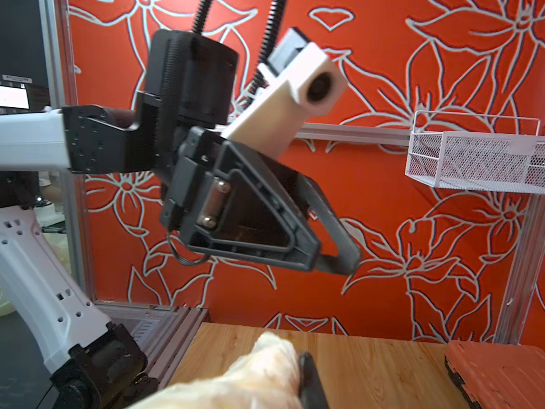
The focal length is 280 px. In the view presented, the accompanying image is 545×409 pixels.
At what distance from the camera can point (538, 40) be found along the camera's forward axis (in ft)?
1.656

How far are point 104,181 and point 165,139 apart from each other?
553 mm

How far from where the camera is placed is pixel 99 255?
73.0 cm

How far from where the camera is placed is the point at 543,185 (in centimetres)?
41.7

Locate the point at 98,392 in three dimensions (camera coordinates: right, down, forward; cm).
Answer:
(-19.6, 20.0, 32.9)

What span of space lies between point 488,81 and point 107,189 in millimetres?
862

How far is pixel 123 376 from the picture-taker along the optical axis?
0.355 metres

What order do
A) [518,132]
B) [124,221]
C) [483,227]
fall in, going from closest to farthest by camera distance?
1. [518,132]
2. [483,227]
3. [124,221]

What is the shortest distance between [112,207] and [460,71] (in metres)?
0.819

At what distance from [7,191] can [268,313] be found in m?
0.535

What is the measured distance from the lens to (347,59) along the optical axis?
22.23 inches

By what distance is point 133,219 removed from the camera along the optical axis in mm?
698

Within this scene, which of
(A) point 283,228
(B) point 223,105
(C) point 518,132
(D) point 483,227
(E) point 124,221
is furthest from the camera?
(E) point 124,221

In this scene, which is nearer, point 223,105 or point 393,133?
point 223,105

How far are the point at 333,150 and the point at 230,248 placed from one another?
474 mm

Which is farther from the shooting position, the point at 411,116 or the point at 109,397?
the point at 411,116

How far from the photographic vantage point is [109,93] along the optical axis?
0.654 m

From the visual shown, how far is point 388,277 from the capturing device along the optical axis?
25.47 inches

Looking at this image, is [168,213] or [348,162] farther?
[348,162]

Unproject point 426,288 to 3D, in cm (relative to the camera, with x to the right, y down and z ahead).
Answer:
(37.5, 18.9, 63.9)

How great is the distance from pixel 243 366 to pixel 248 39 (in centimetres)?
61.6

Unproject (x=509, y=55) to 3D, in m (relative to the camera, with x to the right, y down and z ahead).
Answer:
(0.468, -0.273, 0.517)

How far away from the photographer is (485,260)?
0.606 meters
